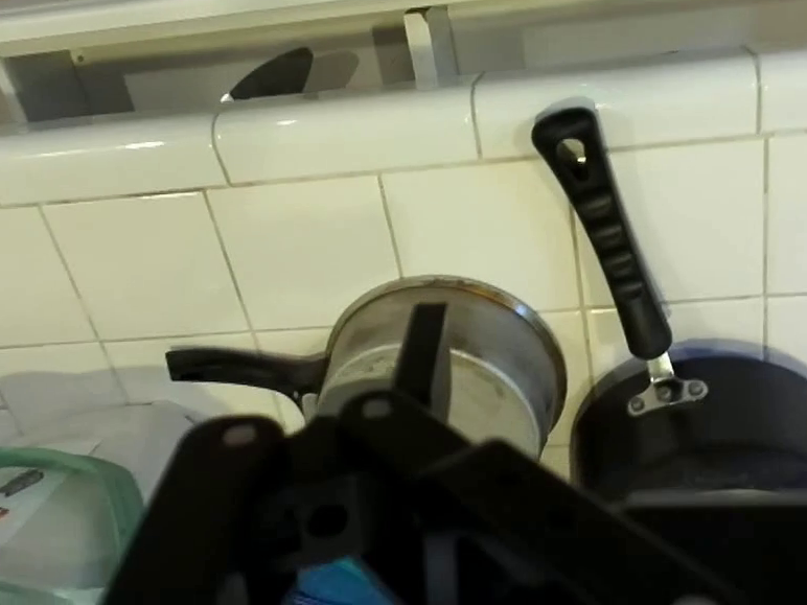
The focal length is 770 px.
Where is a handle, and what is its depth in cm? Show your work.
Location: (565, 136)
Endpoints: (556, 111), (667, 350)
Size in pixels = sqrt((667 - 556)**2 + (350 - 111)**2) = 264 px
Real size ~ 15.3 cm
Depth = focal length * real size / size in pixels = 770 * 15.3 / 264 = 44.6 cm
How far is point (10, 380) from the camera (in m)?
0.56
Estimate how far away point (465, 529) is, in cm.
8.9
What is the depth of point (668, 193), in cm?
44.8
